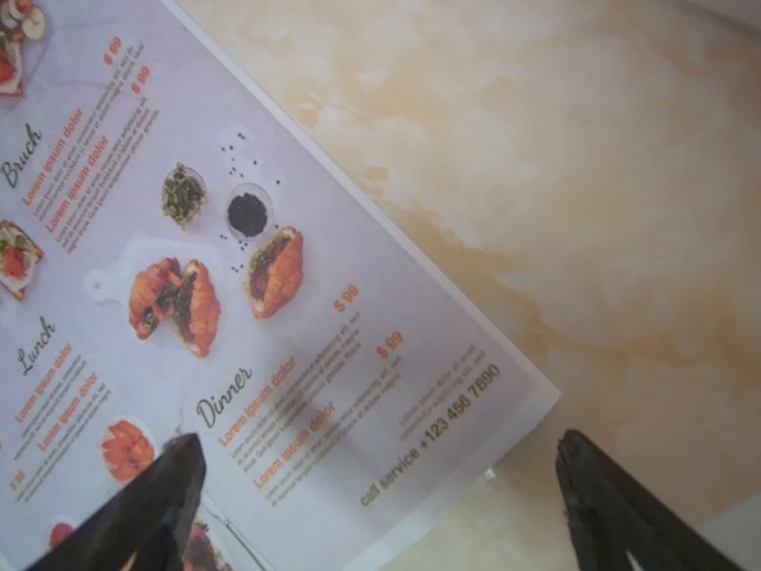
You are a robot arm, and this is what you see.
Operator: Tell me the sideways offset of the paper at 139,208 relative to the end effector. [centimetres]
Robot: left 8.3
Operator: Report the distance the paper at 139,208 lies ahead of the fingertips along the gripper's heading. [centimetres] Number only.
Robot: 5.6
